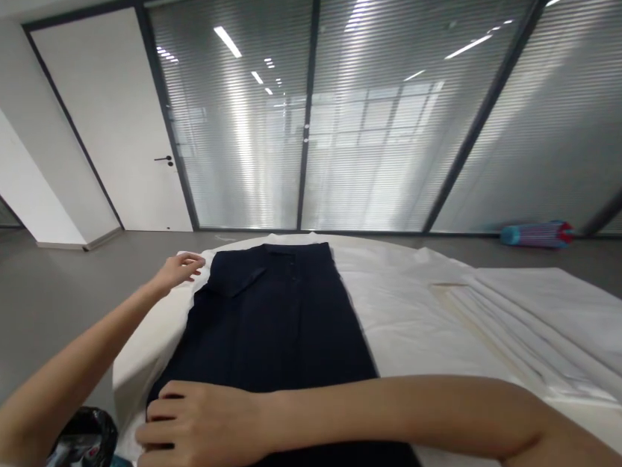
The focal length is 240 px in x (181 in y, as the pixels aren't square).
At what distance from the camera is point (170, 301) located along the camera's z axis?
0.439 m

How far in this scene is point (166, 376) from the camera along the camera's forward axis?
0.295m

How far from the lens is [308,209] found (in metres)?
3.977

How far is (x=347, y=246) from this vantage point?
0.746 m

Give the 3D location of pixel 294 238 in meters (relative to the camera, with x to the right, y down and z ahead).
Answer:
(-0.054, 0.023, 0.796)

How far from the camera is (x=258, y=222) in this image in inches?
201.64

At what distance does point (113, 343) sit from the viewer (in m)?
0.235

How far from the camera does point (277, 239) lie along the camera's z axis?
0.775 metres

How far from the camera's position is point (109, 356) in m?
0.230

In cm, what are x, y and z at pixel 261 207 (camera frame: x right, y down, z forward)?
(-105.2, -75.2, 520.0)

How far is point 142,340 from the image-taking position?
34.0cm

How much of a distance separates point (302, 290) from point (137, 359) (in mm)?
352

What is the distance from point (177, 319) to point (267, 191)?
17.873ft

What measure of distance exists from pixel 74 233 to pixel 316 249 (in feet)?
8.398

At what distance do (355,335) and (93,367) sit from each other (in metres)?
0.389

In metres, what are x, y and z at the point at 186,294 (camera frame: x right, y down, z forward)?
(-0.271, 0.183, 0.468)

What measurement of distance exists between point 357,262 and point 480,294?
0.758 feet
